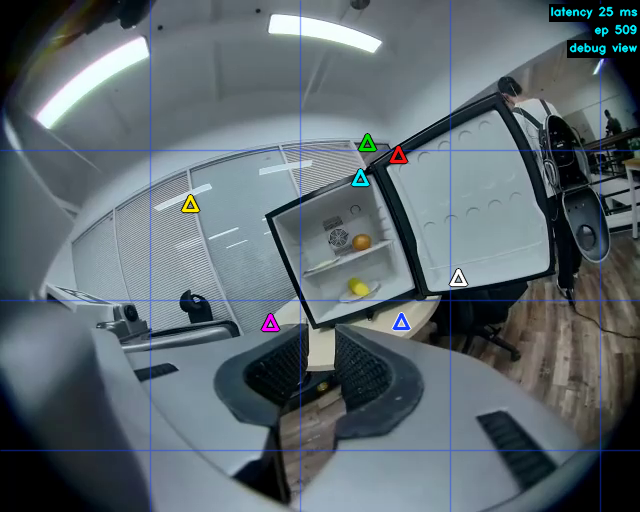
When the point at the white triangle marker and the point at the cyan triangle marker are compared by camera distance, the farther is the point at the cyan triangle marker.
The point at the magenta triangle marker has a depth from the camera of 80 centimeters.
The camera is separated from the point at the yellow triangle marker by 120 centimeters.
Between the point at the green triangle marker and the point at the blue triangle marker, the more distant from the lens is the point at the green triangle marker.
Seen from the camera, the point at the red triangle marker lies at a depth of 34 centimeters.
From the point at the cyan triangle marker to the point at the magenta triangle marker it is 84 centimeters.
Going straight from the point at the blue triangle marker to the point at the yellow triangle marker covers 189 centimeters.
